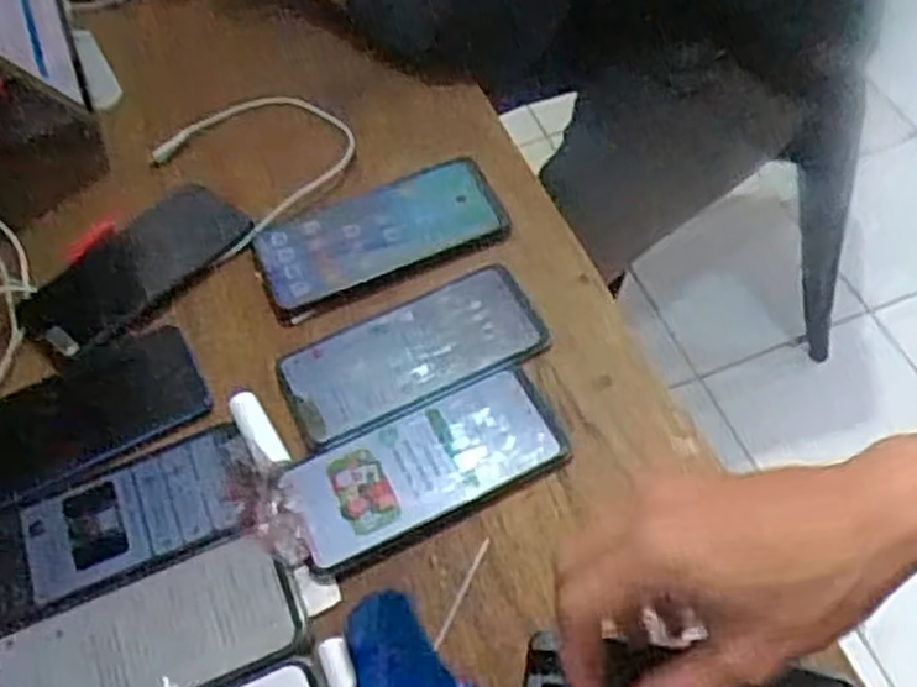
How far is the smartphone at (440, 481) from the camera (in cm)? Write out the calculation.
Edges: (305, 532), (549, 410)
True size across the view ≈ 16.2 cm
Size in the image = √((549 − 305)² + (532 − 410)²) = 273 px
Focal length ≈ 960 px
Distance from the camera = focal length × true size ÷ size in the image = 960 × 16.2 ÷ 273 = 57.0 cm
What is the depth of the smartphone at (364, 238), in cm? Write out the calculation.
Edges: (263, 280), (492, 190)
True size across the view ≈ 17.4 cm
Size in the image = √((492 − 263)² + (280 − 190)²) = 246 px
Distance from the camera = focal length × true size ÷ size in the image = 960 × 17.4 ÷ 246 = 67.9 cm
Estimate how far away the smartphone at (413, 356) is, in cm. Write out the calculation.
Edges: (289, 407), (530, 301)
True size across the view ≈ 17.0 cm
Size in the image = √((530 − 289)² + (407 − 301)²) = 263 px
Distance from the camera = focal length × true size ÷ size in the image = 960 × 17.0 ÷ 263 = 62.1 cm
